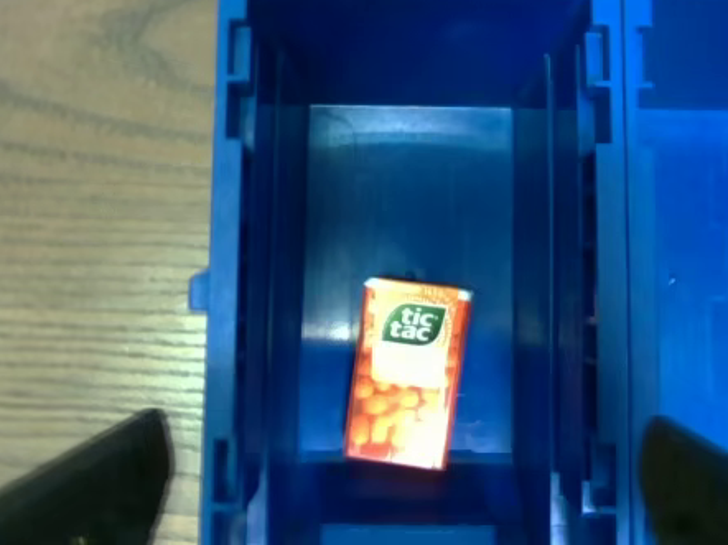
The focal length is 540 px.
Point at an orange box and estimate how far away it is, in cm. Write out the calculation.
Position in the image: (414, 313)
Endpoints: (393, 464), (419, 284)
Apparent span = sqrt((419 - 393)^2 + (464 - 284)^2) = 182 px
True span ≈ 5.8 cm
Distance = focal length * true span / apparent span = 540 * 5.8 / 182 = 17.2 cm
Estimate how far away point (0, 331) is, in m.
0.21
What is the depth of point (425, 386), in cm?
17.1
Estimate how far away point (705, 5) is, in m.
0.14
